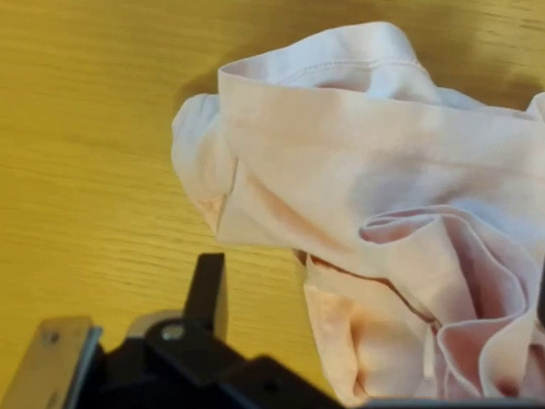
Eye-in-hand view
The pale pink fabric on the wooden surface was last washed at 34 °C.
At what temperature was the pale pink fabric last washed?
34 °C

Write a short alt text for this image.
Crumpled light pink fabric on a wooden surface near a black gripper.

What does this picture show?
It shows a rumpled pale pink cloth on a wooden surface, with part of a black gripper in the foreground.

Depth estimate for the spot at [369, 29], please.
Along the camera's viewing axis, the spot at [369, 29] is 25.2 centimetres out.

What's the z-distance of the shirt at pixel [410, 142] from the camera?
The depth of the shirt at pixel [410, 142] is 25.2 centimetres.

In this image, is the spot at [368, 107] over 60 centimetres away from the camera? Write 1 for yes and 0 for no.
0

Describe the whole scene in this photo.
A crumpled piece of pale pink fabric lies on a yellowish wooden surface, with folds and a stitched seam showing. Part of a black gripper with some metal pieces reaches in from the bottom of the view.

